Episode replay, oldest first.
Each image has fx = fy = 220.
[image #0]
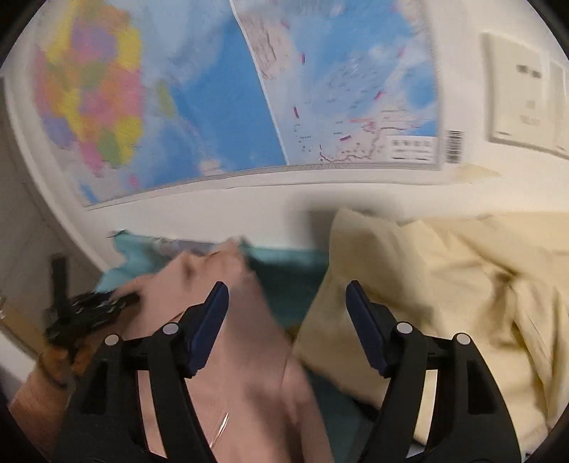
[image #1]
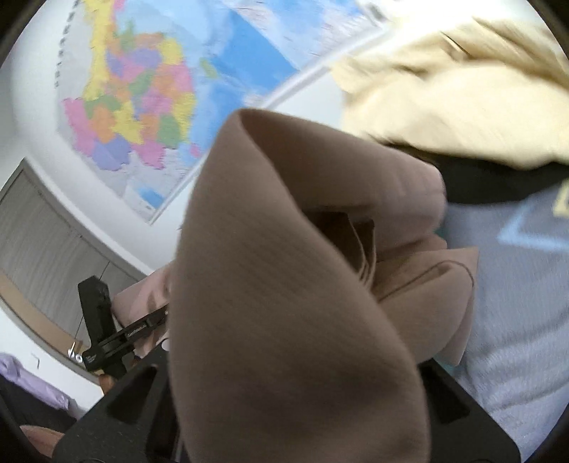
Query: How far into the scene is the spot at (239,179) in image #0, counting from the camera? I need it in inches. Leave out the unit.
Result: 8.0
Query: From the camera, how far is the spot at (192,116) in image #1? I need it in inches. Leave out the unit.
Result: 13.2
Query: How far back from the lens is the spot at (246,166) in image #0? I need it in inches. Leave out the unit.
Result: 7.5
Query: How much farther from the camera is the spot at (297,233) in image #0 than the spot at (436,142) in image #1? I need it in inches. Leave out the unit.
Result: 3.4
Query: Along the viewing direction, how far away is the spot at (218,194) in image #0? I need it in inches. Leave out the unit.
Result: 9.0
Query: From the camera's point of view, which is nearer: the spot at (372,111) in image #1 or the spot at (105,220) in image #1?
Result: spot at (372,111) in image #1
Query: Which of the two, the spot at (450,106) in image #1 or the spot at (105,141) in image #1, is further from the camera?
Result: spot at (105,141) in image #1
